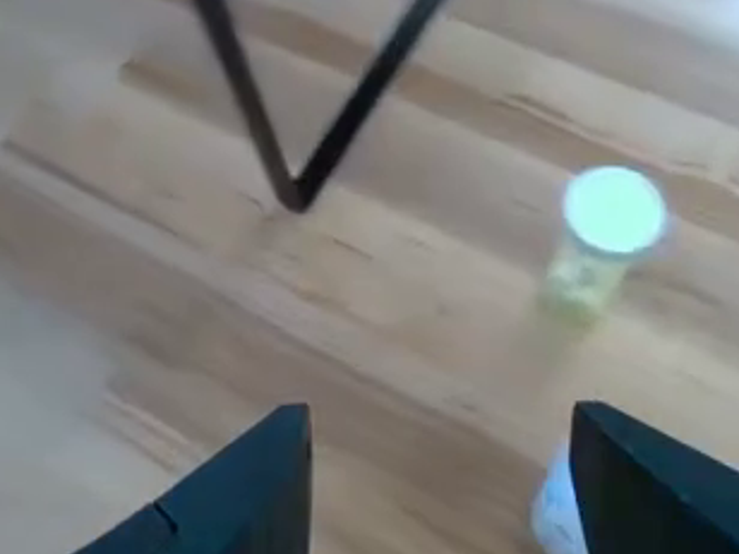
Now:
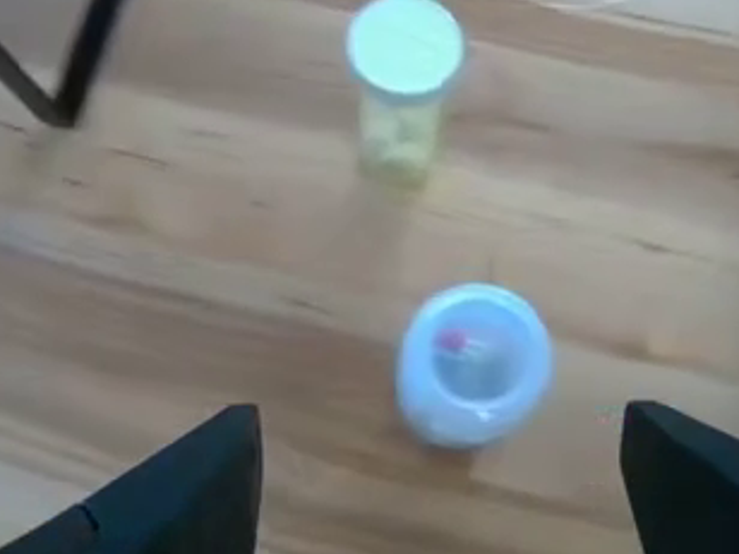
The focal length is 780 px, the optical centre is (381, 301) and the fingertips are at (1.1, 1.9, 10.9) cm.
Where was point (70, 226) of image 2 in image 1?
[281, 293]
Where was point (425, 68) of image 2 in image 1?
[627, 233]
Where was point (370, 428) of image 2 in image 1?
[503, 533]
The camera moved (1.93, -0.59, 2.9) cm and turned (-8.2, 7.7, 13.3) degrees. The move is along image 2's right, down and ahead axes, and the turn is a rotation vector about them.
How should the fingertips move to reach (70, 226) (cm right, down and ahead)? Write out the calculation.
Match in image 1: (281, 293)
Lens distortion: small
With the camera's turn undone = (281, 293) rotated by (8.2, -7.7, -13.3) degrees = (159, 216)
Disparity in x = 159 - 70 = 89 px
Pixels from centre = 159 - 381 = -222 px
Depth = (focal length * move right - pixels from centre * move ahead) / disparity = (780 * 1.93 - (-222) * 2.9) / 89 = (1505.4 - (-643.8)) / 89 = 2149.2 / 89 = 24.1 cm
Right of the camera = (x - centre x) * depth / focal length = (70 - 381) * 24.1 / 780 = -9.6 cm
Down from the camera = (y - centre y) * depth / focal length = (226 - 301) * 24.1 / 780 = -2.3 cm
From the fingertips = (right, down, depth) - fingertips = (-9.6, -2.3, 24.1) - (1.1, 1.9, 10.9) = (-10.7, -4.2, 13.2) cm
If I closed now, would that point be between the fingertips? no
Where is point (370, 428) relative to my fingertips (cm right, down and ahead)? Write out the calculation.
Match in image 1: (503, 533)
Lens distortion: small
With the camera's turn undone = (503, 533) rotated by (8.2, -7.7, -13.3) degrees = (431, 393)
Disparity in x = 431 - 370 = 61 px
Pixels from centre = 431 - 381 = 50 px
Depth = (focal length * move right - pixels from centre * move ahead) / disparity = (780 * 1.93 - 50 * 2.9) / 61 = (1505.4 - 145) / 61 = 1360.4 / 61 = 22.3 cm
Right of the camera = (x - centre x) * depth / focal length = (370 - 381) * 22.3 / 780 = -0.3 cm
Down from the camera = (y - centre y) * depth / focal length = (428 - 301) * 22.3 / 780 = 3.6 cm
From the fingertips = (right, down, depth) - fingertips = (-0.3, 3.6, 22.3) - (1.1, 1.9, 10.9) = (-1.4, 1.7, 11.4) cm
If I closed now, would that point be between the fingertips? no
